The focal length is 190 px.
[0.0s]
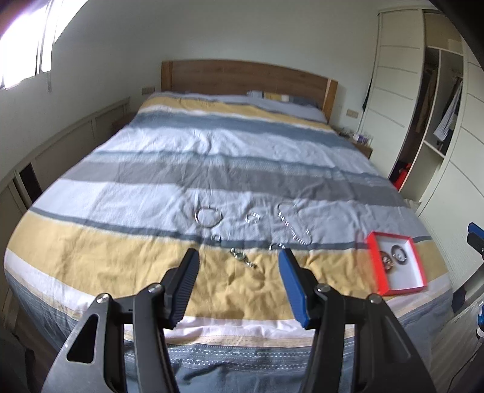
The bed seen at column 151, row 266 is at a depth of 34.6 cm.
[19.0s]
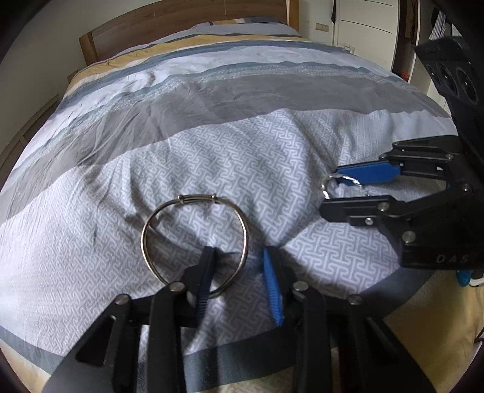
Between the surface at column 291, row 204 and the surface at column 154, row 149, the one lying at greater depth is the surface at column 154, row 149.
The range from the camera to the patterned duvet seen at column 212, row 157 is 13.9 cm.
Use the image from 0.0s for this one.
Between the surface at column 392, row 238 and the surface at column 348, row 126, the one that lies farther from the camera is the surface at column 348, row 126.
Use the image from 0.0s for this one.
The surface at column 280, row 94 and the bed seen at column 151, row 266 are 187.9 cm apart.
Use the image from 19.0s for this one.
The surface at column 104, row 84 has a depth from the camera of 48.2 cm.
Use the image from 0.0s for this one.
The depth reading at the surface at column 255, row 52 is 139.7 cm.
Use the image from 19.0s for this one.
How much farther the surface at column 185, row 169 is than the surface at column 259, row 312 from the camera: 5.3 cm.
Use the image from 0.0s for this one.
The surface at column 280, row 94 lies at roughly 162.5 cm from the camera.
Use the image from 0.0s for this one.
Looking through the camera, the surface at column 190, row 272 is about 9.9 cm away.
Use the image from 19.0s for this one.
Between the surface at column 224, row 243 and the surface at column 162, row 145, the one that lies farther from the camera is the surface at column 162, row 145.
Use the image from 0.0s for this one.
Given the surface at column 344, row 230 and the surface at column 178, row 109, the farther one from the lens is the surface at column 178, row 109.
